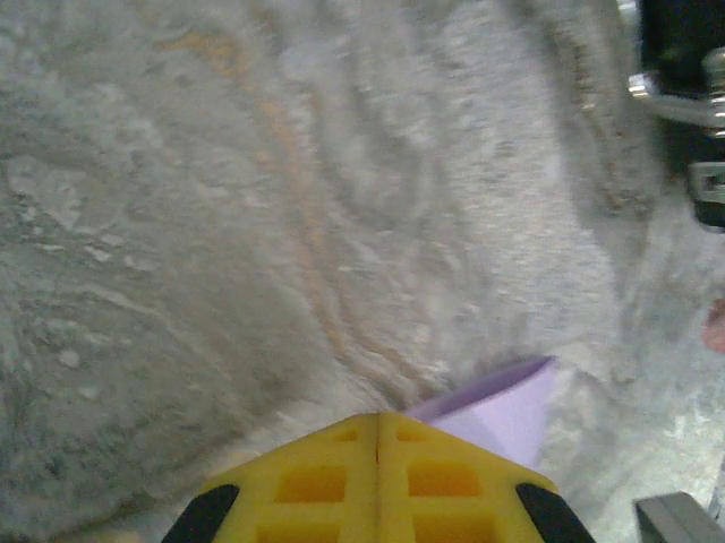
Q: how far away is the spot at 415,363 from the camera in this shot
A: It's 124 mm away.
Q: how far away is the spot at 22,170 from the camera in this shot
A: It's 61 mm away.
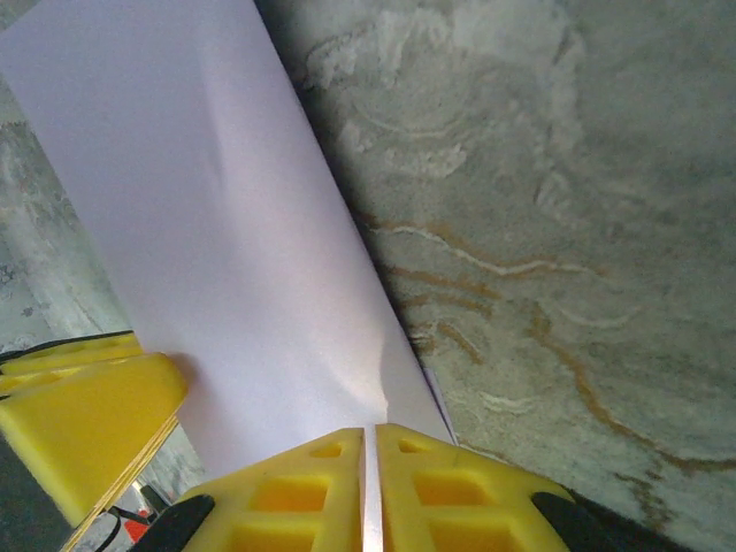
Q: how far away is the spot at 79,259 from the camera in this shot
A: It's 255 mm away.
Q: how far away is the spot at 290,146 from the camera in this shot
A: It's 74 mm away.
